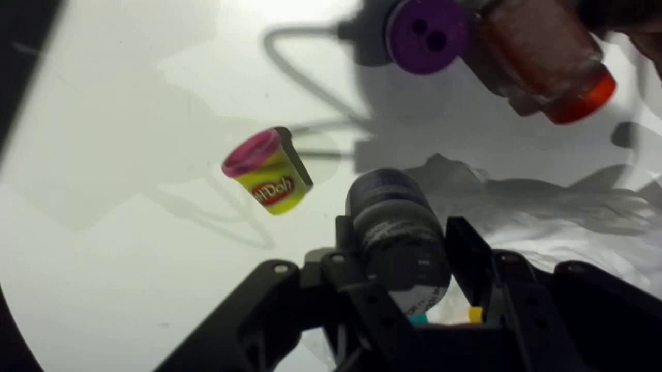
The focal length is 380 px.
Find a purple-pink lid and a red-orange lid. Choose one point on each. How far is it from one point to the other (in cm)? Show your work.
Purple-pink lid: at (246, 158), depth ≈ 27.5 cm
Red-orange lid: at (571, 112), depth ≈ 24.9 cm
Offset across the image ≈ 22.0 cm
Depth offset = 27.5 - 24.9 = 2.6 cm
Distance = sqrt(offset across the image^2 + depth offset^2) = sqrt(22.0^2 + 2.6^2) = 22.2 cm
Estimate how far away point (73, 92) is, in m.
0.301
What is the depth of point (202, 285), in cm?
38.8
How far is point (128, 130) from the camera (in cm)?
31.4
